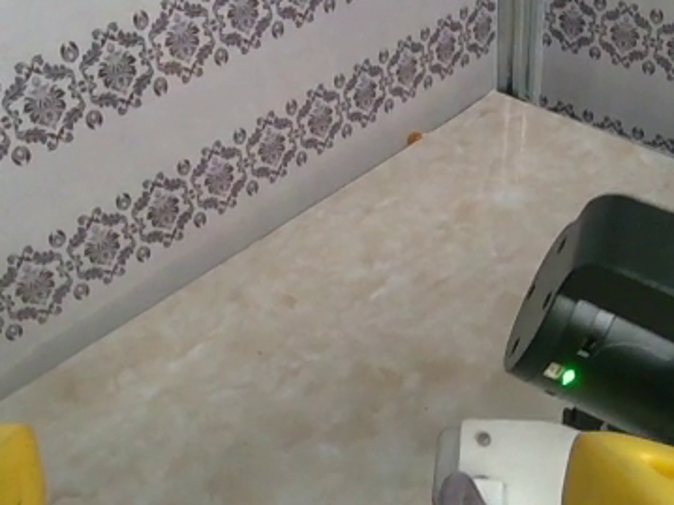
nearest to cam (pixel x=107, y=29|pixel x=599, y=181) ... Pixel x=107, y=29
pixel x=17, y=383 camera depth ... 23 inches
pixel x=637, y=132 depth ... 32 inches
